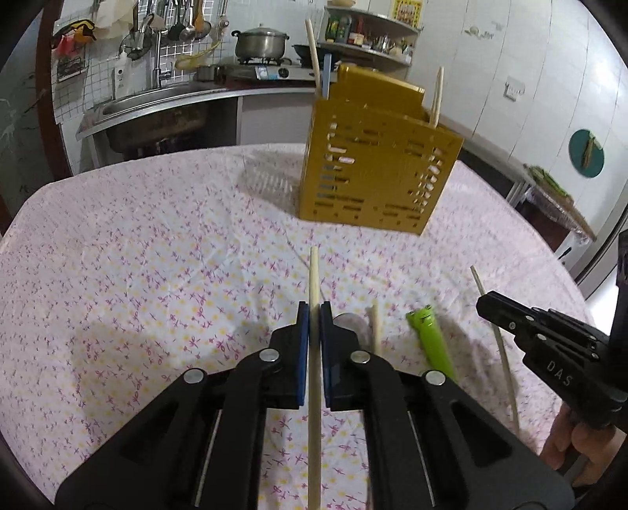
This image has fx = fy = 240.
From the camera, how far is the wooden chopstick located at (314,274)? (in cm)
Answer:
Maybe 14.1 centimeters.
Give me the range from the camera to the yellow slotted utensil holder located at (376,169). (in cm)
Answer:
Its depth is about 22.0 centimeters.
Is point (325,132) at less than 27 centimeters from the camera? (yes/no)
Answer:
Yes
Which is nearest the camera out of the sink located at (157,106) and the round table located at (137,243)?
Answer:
It's the round table.
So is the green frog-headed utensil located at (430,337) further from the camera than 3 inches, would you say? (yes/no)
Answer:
Yes
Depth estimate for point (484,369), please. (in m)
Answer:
Point (484,369) sits about 0.159 meters away.
